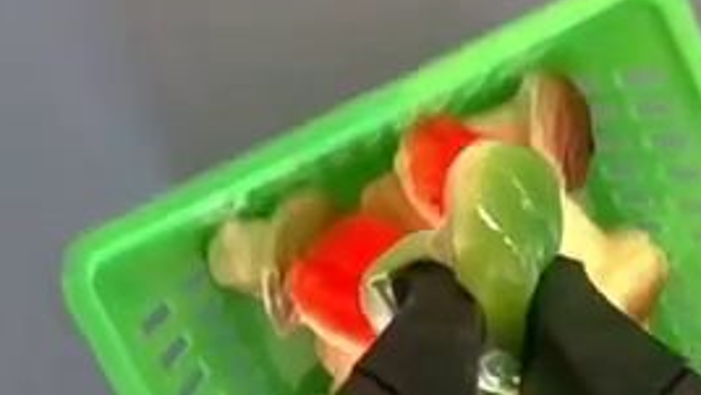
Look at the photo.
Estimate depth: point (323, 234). 16.1 centimetres.
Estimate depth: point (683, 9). 14.4 centimetres.
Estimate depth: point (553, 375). 8.1 centimetres.
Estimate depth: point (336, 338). 15.2 centimetres.
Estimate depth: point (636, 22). 15.2 centimetres.
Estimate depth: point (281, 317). 16.3 centimetres.
